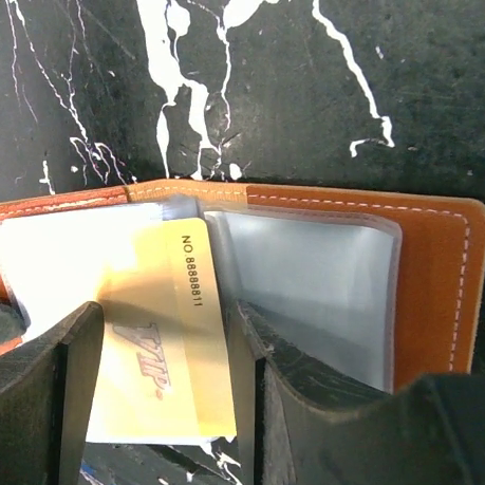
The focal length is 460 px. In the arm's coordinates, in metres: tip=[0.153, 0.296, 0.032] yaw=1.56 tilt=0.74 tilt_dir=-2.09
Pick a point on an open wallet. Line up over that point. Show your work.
Open wallet: at (435, 275)
Going straight down, the gripper lands at: (162, 312)
Offset right in the image ≈ 0.070 m
Offset up in the image ≈ 0.033 m
Image right, in the arm's axes = (cos(yaw), sin(yaw)) = (cos(1.56), sin(1.56)) = (0.011, 1.000)
Image up, in the arm's axes = (-sin(yaw), cos(yaw)) = (-1.000, 0.011)
Move = offset right · image right + offset up · image up = 0.070 · (0.011, 1.000) + 0.033 · (-1.000, 0.011) = (-0.032, 0.070) m
Target = tip + move = (0.153, 0.296) + (-0.032, 0.070) = (0.121, 0.366) m
Distance to move = √((-0.032)² + 0.070²) = 0.077 m
Lined up already (within 0.02 m)? 0.077 ≥ 0.02, so no
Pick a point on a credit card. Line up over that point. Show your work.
Credit card: at (171, 350)
Going straight down, the gripper lands at: (162, 312)
Offset right in the image ≈ 0.003 m
Offset up in the image ≈ -0.014 m
Image right, in the arm's axes = (cos(yaw), sin(yaw)) = (cos(1.56), sin(1.56)) = (0.011, 1.000)
Image up, in the arm's axes = (-sin(yaw), cos(yaw)) = (-1.000, 0.011)
Move = offset right · image right + offset up · image up = 0.003 · (0.011, 1.000) + (-0.014) · (-1.000, 0.011) = (0.014, 0.003) m
Target = tip + move = (0.153, 0.296) + (0.014, 0.003) = (0.167, 0.299) m
Distance to move = √(0.014² + 0.003²) = 0.014 m
Lined up already (within 0.02 m)? 0.014 < 0.02, so yes
